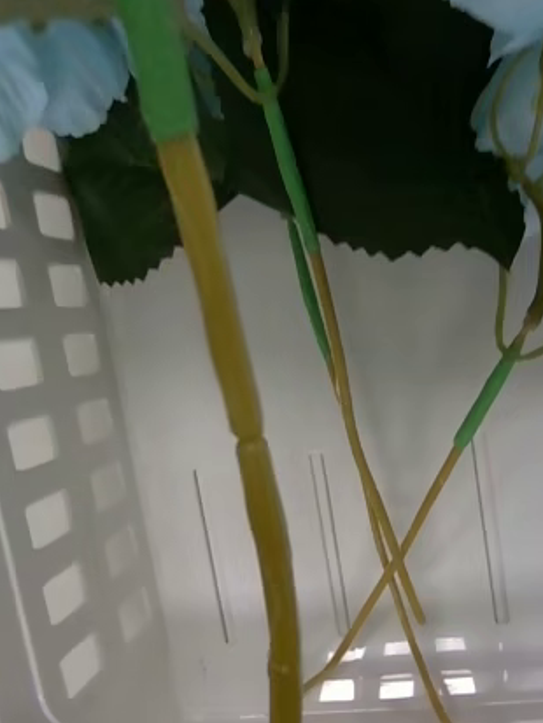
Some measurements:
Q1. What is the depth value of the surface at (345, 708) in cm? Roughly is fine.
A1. 26

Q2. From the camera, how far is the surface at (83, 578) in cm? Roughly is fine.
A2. 23

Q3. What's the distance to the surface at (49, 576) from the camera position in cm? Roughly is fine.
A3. 21

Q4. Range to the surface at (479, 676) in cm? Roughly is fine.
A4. 25

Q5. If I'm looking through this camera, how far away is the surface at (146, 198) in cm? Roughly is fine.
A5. 23

